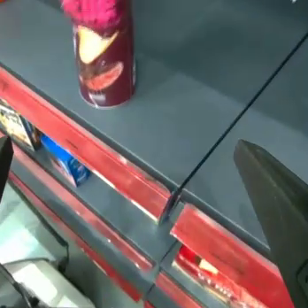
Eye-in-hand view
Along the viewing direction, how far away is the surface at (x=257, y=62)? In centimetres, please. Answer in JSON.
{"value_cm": 39}
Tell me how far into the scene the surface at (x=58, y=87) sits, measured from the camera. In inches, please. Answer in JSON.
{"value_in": 14}
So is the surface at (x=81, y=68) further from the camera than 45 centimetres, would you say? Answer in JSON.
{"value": false}
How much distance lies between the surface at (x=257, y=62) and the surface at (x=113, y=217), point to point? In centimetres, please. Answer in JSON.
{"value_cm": 49}
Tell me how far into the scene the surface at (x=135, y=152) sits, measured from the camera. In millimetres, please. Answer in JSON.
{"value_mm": 308}
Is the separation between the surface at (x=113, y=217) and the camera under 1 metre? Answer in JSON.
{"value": true}
